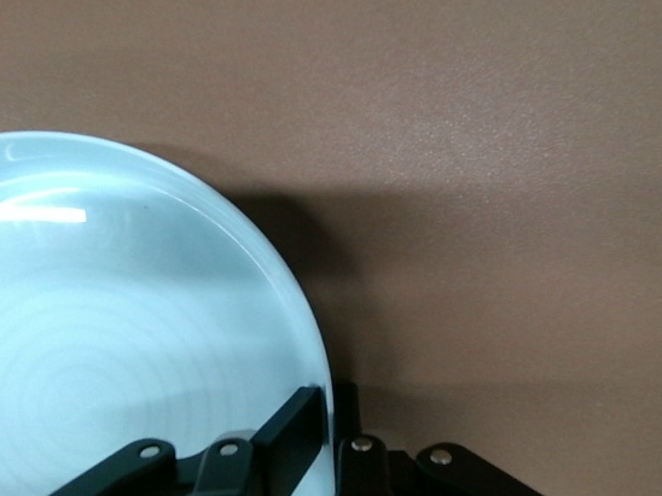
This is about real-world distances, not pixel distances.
Input: Can you estimate how far pixel [431, 193] is from pixel [411, 387]? Round it. Spell it out.
Output: seven centimetres
Input: I'd like the distance from the camera to pixel [488, 404]. Round it. Spell it out.
Output: sixteen centimetres
Input: Pixel [488, 404] is how far from pixel [73, 394]? Round it. Spell it out.
Output: fourteen centimetres
Input: In three-dimensional space, how far apart are pixel [332, 320] and pixel [170, 217]? Round it. Spell it out.
Output: six centimetres
Input: Could you estimate how far pixel [332, 320] is from the camera? Round it. Spell it out.
Output: sixteen centimetres
